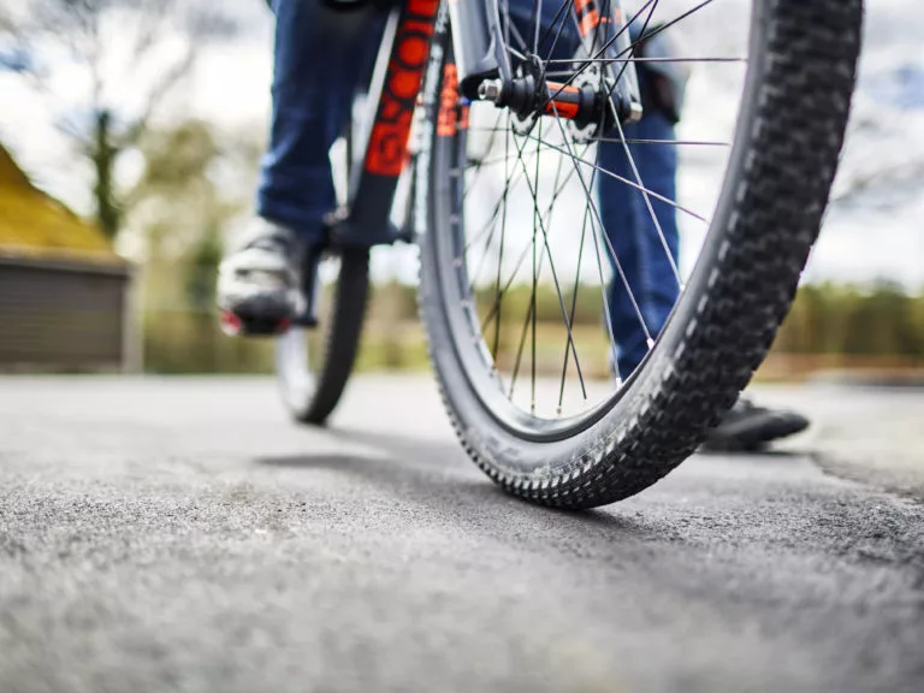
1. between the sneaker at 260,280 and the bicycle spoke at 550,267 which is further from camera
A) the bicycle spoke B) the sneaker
B
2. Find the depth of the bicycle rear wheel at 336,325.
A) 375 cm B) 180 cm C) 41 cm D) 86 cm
B
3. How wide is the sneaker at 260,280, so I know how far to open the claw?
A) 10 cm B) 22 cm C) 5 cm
A
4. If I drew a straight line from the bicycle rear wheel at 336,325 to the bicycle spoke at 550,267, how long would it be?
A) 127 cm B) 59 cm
B
